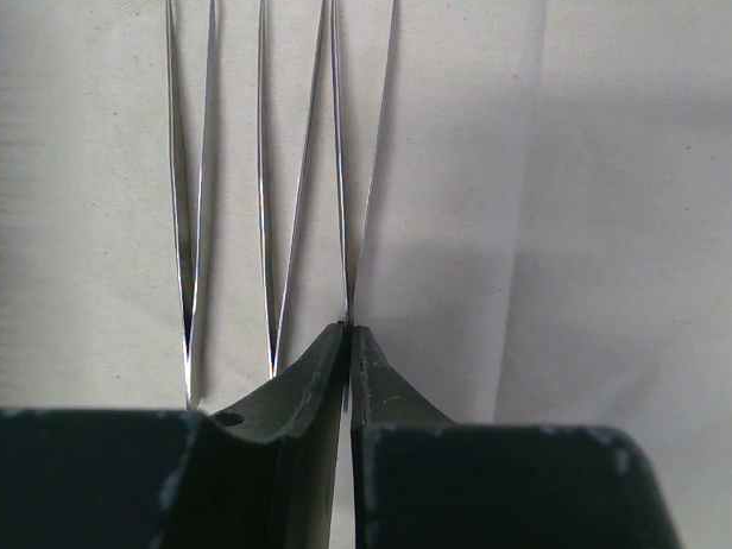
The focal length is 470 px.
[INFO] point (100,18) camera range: 13.2 cm
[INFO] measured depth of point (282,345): 15.1 cm
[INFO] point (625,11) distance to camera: 13.0 cm
